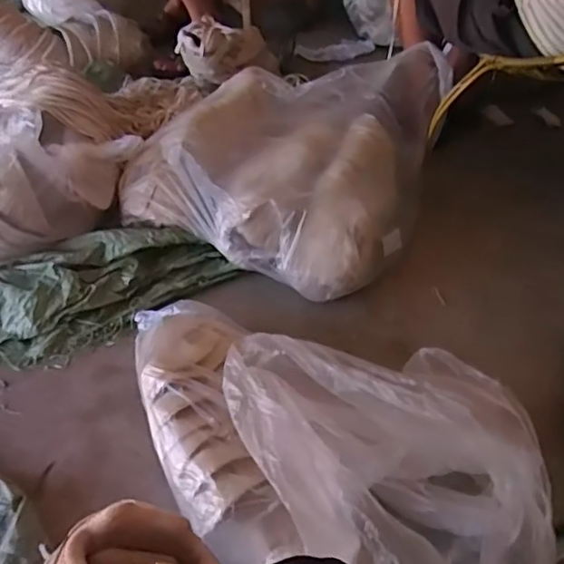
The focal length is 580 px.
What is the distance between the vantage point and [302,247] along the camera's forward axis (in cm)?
94.2

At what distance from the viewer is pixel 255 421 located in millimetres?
647

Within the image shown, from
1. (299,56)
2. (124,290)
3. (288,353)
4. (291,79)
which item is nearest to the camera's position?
(288,353)

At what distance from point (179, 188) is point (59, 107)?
1.018 feet

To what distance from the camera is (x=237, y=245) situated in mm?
1034

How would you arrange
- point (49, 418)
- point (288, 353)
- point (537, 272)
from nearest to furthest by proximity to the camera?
point (288, 353) → point (49, 418) → point (537, 272)

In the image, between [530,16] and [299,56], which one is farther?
[299,56]

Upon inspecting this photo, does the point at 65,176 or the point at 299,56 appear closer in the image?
the point at 65,176

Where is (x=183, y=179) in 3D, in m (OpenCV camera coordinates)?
(-0.183, -0.192, 1.075)

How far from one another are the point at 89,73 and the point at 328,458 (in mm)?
1265

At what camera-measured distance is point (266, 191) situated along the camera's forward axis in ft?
3.365

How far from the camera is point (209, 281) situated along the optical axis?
42.35 inches

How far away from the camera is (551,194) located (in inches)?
51.30

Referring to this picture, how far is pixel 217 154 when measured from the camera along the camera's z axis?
1062 millimetres

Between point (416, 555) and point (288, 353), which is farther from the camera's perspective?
point (288, 353)

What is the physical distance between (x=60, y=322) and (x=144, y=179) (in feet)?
1.022

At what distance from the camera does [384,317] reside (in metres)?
1.030

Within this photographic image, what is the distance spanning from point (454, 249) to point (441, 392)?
1.945 feet

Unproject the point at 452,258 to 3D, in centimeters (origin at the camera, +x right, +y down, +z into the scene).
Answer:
(34.9, -4.7, 117.7)

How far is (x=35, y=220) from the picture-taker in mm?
1035

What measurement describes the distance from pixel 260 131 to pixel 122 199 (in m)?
0.306

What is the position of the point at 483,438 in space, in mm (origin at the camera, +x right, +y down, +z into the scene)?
(207, 160, 591)

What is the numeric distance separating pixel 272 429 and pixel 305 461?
0.053 meters
